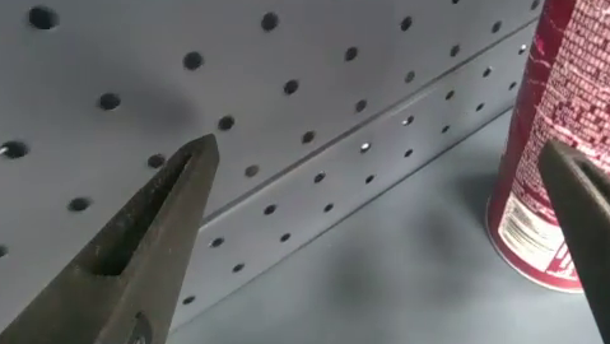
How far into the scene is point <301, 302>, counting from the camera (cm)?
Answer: ~18.6 cm
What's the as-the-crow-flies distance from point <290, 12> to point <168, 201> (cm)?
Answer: ~6.5 cm
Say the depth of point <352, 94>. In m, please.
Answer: ~0.157 m
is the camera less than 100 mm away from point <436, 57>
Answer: No
